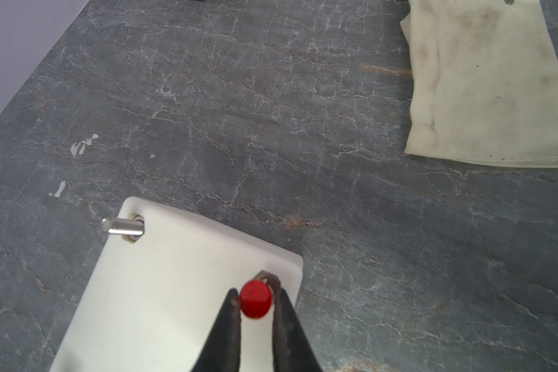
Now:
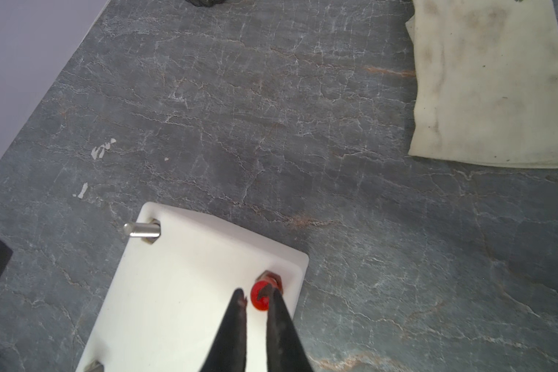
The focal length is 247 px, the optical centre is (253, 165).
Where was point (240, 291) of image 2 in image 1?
[234, 291]
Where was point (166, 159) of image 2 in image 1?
[152, 156]
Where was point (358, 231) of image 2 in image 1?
[354, 231]
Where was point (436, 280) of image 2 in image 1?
[434, 281]
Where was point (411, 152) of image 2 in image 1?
[407, 151]
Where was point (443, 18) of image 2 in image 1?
[438, 17]
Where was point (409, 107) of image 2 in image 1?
[405, 105]
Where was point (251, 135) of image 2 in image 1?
[243, 132]
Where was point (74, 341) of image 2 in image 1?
[45, 355]
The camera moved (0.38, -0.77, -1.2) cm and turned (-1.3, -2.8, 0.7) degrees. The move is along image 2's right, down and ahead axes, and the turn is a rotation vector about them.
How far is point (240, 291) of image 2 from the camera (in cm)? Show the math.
Same point in image 1: (234, 291)
Lens distortion: small, but non-square pixels can throw off triangulation
Depth by eye ≈ 9.9 cm
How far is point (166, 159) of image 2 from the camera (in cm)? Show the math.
Same point in image 1: (152, 156)
Lens distortion: small
With the camera's turn undone = (152, 156) rotated by (1.3, 2.8, -0.7) degrees = (166, 152)
Shift in y = 152 - 159 = -7 px, too small to triangulate
Depth by eye ≈ 29.4 cm
